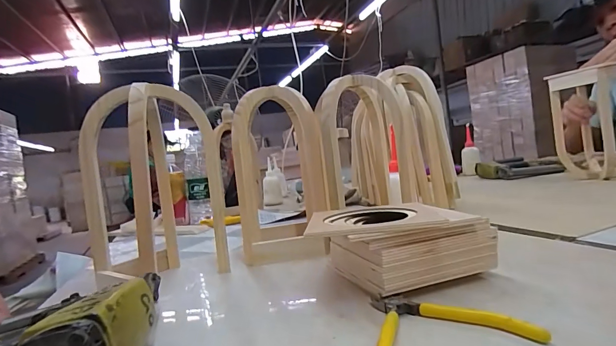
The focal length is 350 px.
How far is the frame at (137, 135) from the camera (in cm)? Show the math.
Endpoints: (139, 82), (163, 270)
Physical size ≈ 24.7 cm
Size in the image = √((163 − 139)² + (270 − 82)²) = 190 px
Distance = focal length × physical size ÷ size in the image = 350 × 24.7 ÷ 190 = 45.5 cm
